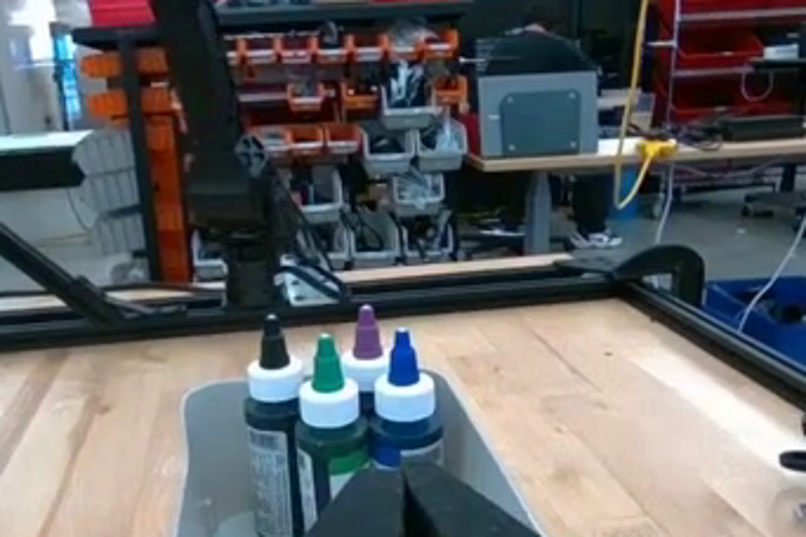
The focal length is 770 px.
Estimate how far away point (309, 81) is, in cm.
215.9
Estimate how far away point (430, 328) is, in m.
0.707
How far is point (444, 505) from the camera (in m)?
0.085
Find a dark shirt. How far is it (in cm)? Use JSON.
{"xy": [533, 52], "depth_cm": 236.3}
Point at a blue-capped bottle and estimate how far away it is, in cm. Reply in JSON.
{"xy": [406, 422], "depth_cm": 34.6}
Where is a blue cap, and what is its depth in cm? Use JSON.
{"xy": [401, 359], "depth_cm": 34.4}
